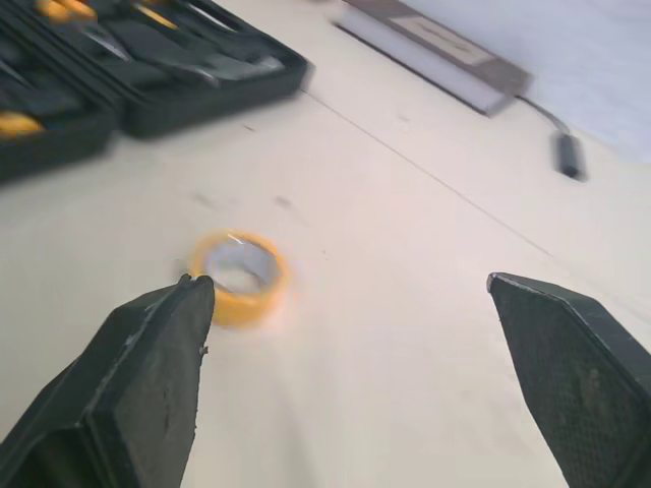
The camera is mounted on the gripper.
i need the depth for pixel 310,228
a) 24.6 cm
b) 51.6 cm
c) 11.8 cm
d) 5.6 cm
a) 24.6 cm

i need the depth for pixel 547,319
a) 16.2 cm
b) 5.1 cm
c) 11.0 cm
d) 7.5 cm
d) 7.5 cm

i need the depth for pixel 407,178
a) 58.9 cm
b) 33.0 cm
b) 33.0 cm

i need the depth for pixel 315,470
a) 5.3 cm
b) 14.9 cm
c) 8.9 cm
b) 14.9 cm

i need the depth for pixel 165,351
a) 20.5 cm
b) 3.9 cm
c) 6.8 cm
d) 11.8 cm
c) 6.8 cm

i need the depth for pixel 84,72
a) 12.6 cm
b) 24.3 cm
b) 24.3 cm

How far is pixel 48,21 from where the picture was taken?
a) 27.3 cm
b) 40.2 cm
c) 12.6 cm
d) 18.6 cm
a) 27.3 cm

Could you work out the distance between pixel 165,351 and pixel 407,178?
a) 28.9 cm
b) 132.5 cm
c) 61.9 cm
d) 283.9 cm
a) 28.9 cm

